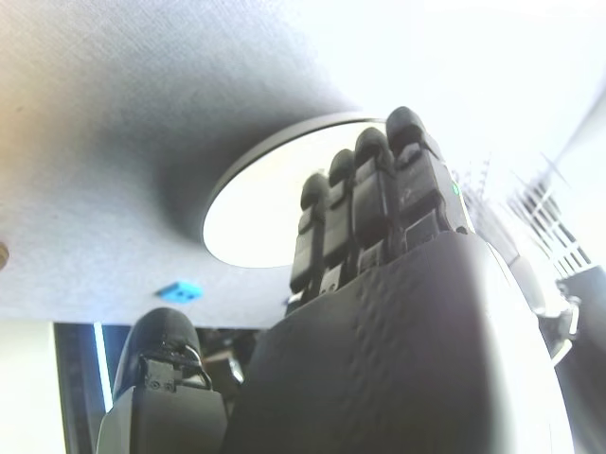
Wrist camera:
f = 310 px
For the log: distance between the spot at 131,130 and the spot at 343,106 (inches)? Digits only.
4.9
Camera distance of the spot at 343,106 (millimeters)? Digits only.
205
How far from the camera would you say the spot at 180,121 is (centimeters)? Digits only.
16.8
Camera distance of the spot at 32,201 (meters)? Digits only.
0.174
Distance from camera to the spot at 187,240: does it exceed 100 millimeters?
yes
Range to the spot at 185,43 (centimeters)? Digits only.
13.9
